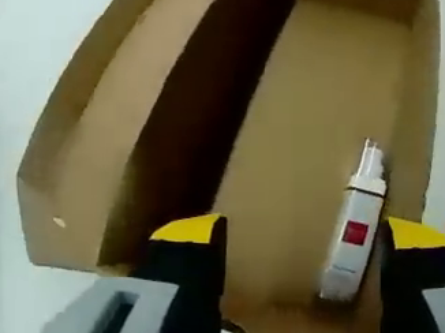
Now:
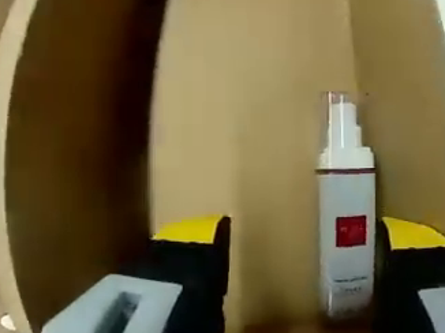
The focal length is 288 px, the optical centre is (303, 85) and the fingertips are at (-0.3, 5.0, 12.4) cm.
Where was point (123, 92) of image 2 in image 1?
[227, 102]
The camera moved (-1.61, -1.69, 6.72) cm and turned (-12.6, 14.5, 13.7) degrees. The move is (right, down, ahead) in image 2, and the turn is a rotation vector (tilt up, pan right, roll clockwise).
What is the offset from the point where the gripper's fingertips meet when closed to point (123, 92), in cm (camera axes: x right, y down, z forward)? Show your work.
Same point in image 1: (227, 102)
Lens distortion: large, but it mostly cancels out here
With the camera's turn undone = (227, 102) rotated by (12.6, -14.5, -13.7) degrees = (141, 66)
Disparity in y = 66 − 92 = -26 px
Pixels from centre = 66 − 85 = -19 px
Depth = (focal length × move down − pixels from centre × move ahead) / disparity = (288 × (-1.69) − (-19) × 6.72) / (-26) = (-486.72 − (-127.68)) / (-26) = -359.04 / (-26) = 13.8 cm
Right of the camera ≈ -10.1 cm
Down from the camera ≈ 0.3 cm
From the fingertips = (right, down, depth) − fingertips = (-10.1, 0.3, 13.8) − (-0.3, 5.0, 12.4) = (-9.8, -4.7, 1.4) cm
Would closing now pinch that exact spot? no
